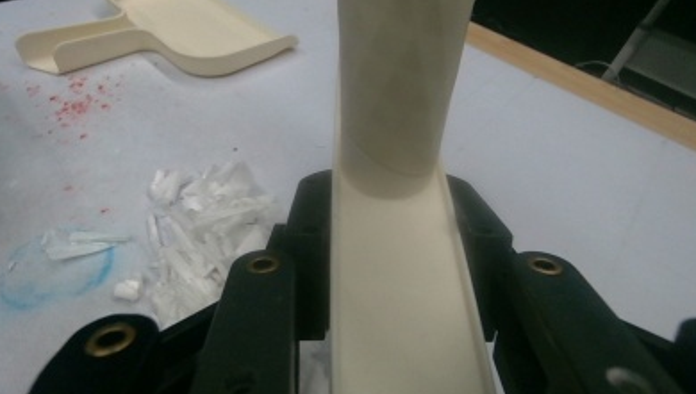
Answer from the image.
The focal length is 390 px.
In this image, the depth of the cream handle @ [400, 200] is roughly 3.6 inches.
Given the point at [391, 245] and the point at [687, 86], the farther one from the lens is the point at [687, 86].
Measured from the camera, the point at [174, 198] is 8.9 inches away.
